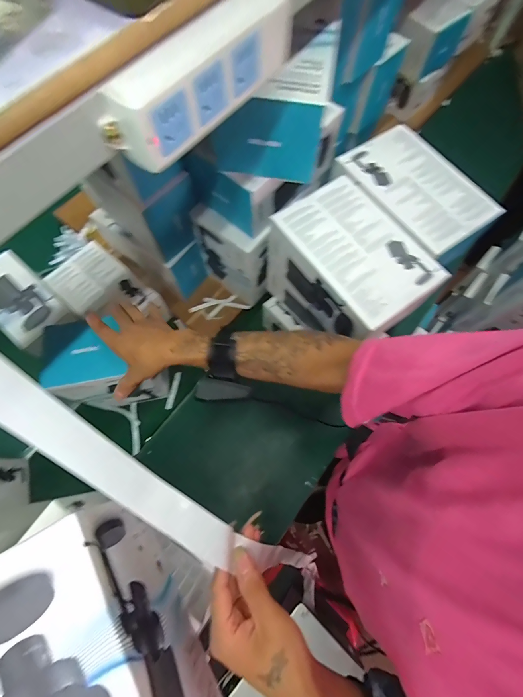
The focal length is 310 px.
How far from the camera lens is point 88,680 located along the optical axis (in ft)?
0.707

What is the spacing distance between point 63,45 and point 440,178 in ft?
1.732

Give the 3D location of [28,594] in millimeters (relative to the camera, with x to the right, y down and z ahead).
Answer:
(-173, 183, 231)

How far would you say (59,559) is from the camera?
24.0 centimetres

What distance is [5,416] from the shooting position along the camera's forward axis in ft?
0.697

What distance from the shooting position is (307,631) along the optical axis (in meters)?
0.571

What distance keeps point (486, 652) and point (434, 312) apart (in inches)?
47.91

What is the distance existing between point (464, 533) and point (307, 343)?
0.726 feet

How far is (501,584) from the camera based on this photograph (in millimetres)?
185

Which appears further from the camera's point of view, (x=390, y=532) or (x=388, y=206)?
(x=388, y=206)

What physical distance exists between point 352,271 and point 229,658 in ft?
1.443

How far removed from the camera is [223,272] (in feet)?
2.352

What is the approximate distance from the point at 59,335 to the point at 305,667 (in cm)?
55.8

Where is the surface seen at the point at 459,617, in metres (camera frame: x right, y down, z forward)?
(0.132, 0.179, 0.207)

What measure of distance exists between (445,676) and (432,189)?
0.574 meters

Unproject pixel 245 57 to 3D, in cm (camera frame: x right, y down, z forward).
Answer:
(-1.3, -22.7, 24.3)

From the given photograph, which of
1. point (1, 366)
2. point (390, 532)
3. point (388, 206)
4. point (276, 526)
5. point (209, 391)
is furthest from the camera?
point (276, 526)

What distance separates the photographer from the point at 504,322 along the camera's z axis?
67.1 centimetres

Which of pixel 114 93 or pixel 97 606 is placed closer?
pixel 114 93

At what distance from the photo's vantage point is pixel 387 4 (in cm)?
54.3

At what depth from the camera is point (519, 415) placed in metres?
0.187

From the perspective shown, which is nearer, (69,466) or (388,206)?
(69,466)

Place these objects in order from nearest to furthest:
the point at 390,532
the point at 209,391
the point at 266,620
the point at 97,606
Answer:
the point at 97,606 → the point at 266,620 → the point at 390,532 → the point at 209,391
